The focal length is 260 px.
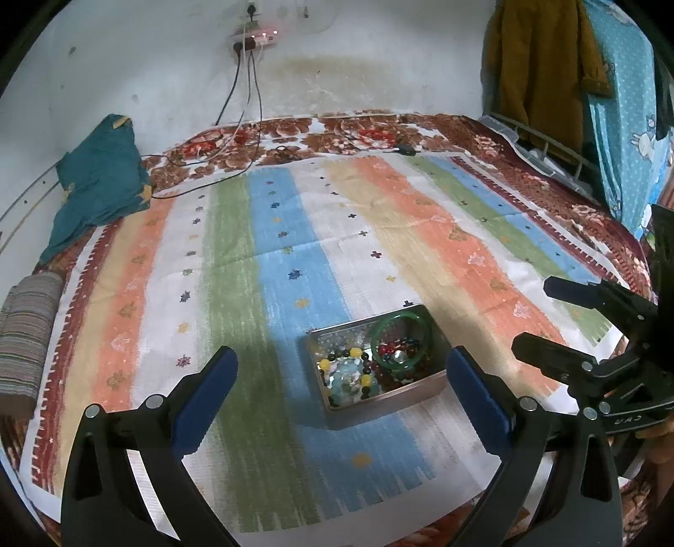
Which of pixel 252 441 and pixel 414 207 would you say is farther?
pixel 414 207

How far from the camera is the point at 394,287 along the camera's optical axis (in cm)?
39.1

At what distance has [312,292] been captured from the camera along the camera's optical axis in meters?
0.39

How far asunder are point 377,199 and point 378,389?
43.3 centimetres

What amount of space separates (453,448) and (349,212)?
463 millimetres

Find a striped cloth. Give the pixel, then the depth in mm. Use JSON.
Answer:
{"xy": [295, 235], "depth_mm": 479}

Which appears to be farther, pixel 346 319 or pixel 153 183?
pixel 153 183

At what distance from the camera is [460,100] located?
0.99m

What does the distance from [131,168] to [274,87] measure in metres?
0.61

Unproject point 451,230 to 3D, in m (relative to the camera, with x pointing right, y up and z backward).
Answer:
(0.230, 0.099, -0.504)

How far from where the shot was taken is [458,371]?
91mm

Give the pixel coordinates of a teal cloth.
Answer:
[101, 185]

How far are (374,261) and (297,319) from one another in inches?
6.44

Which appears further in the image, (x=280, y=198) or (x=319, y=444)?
(x=280, y=198)

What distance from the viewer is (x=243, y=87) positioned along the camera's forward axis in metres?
0.74

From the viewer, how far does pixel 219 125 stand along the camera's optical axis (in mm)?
817

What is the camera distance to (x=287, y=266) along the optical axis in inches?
16.58

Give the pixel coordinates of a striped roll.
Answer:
(25, 337)

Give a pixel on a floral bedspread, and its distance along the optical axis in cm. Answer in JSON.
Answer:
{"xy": [370, 131], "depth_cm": 88.0}

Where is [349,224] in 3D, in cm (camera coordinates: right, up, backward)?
(1.4, 10.4, -50.0)

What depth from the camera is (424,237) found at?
0.48 metres
